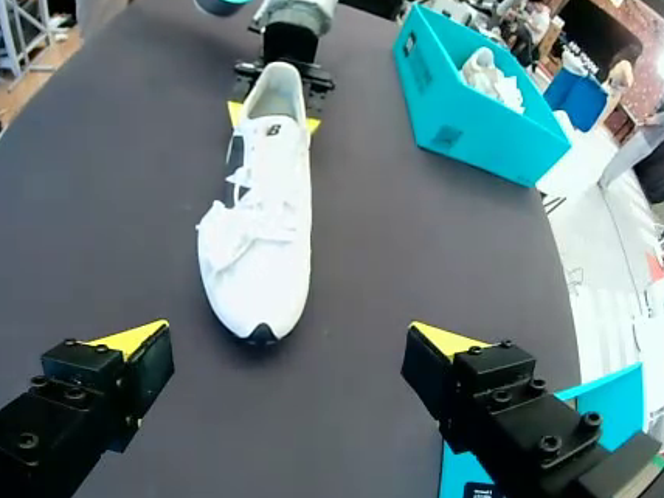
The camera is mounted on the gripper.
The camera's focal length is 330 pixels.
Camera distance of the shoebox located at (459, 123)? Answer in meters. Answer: 0.455 meters
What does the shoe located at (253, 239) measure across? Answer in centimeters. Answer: 9.0 centimeters
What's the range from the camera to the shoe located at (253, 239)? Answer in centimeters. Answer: 26.9 centimeters
